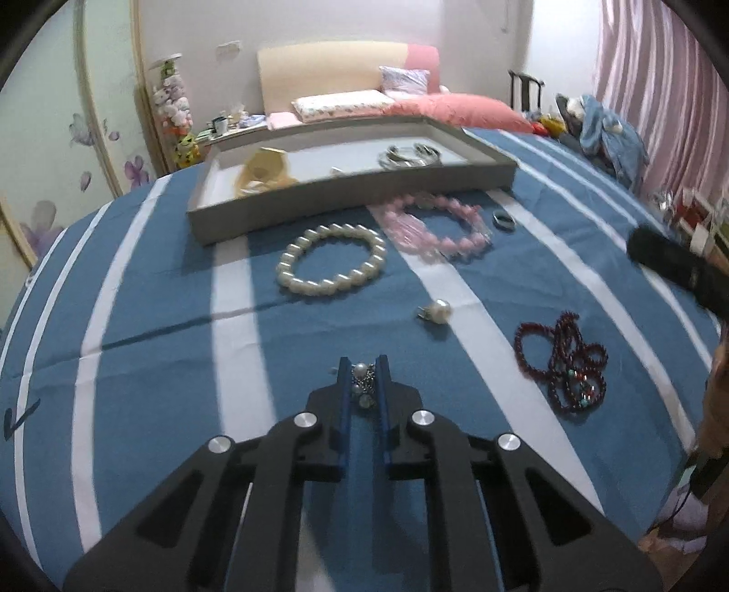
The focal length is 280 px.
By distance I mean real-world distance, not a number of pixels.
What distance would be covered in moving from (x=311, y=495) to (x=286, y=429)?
0.05 m

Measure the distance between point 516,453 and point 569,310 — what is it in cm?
14.4

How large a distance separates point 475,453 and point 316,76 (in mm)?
2280

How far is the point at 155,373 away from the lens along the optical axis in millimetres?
127

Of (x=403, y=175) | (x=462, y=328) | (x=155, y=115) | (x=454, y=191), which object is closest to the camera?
(x=462, y=328)

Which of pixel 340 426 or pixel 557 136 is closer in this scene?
pixel 340 426

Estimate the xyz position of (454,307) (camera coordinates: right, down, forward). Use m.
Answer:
(0.054, 0.006, 0.160)

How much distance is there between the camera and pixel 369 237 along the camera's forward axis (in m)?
0.20

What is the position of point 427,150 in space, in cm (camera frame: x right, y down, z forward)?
(7.9, -18.3, 30.9)

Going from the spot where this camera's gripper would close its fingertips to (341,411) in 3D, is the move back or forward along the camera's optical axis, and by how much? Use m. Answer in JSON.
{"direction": "back", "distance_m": 0.045}

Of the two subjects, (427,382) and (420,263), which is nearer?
(427,382)

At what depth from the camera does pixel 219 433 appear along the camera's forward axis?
0.11 metres

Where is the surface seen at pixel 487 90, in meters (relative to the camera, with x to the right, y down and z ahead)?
(1.251, -2.091, 2.053)

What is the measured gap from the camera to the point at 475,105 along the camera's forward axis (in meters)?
1.05

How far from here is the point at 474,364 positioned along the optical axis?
0.14 metres

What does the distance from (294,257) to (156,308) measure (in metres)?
0.11

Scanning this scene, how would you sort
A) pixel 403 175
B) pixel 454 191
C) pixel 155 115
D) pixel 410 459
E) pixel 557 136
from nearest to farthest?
1. pixel 410 459
2. pixel 403 175
3. pixel 454 191
4. pixel 155 115
5. pixel 557 136

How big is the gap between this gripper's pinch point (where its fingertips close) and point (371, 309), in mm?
40

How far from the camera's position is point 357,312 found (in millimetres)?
158

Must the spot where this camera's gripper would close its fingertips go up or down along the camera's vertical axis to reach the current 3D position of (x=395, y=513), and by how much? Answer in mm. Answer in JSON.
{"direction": "down", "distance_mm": 54}

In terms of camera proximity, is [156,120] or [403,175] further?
[156,120]

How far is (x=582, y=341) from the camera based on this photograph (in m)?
0.14

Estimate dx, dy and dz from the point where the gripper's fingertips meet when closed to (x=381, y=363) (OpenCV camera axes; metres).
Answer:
(0.008, -0.007, -0.014)

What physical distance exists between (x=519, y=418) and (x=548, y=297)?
0.09 metres

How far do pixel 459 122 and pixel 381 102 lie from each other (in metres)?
0.76

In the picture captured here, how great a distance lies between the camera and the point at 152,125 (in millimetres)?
1295

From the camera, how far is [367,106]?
1.51 meters
